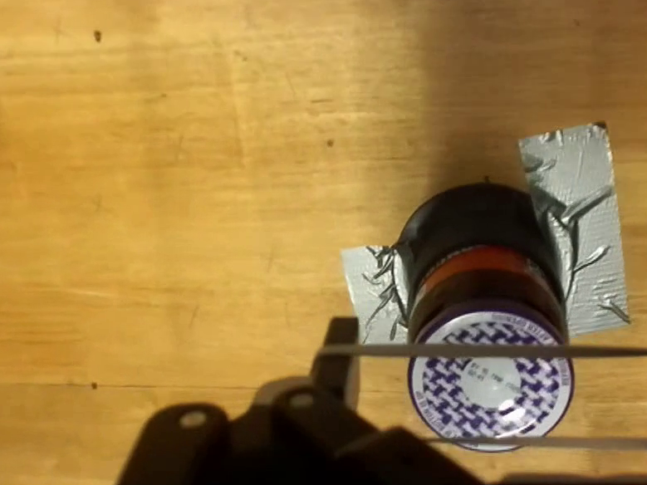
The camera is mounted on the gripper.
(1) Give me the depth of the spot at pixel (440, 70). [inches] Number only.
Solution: 13.1
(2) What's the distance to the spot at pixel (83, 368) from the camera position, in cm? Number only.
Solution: 44.7
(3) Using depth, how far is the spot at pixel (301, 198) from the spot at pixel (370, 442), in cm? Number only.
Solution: 28.6
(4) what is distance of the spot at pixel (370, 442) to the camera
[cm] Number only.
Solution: 9.4
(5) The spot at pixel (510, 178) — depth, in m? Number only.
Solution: 0.342
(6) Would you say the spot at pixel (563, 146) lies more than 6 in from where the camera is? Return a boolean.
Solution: true
